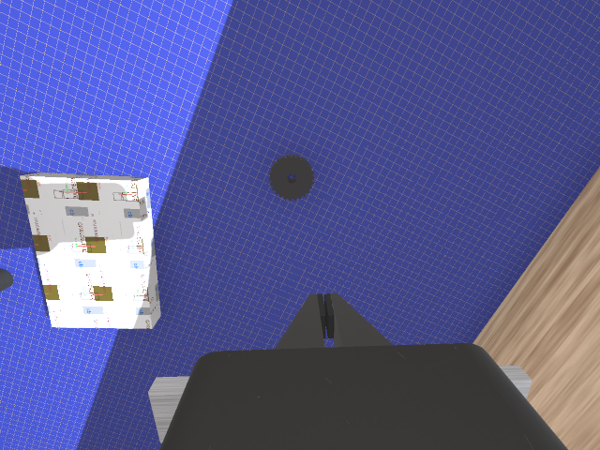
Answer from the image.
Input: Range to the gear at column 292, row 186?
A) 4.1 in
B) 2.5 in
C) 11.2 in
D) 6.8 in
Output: C
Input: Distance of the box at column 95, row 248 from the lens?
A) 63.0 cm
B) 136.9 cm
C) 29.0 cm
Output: C
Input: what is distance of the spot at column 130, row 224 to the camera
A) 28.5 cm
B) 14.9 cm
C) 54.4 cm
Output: A
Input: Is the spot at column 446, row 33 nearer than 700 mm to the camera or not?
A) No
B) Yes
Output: B
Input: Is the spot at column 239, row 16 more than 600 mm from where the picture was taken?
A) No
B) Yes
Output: A
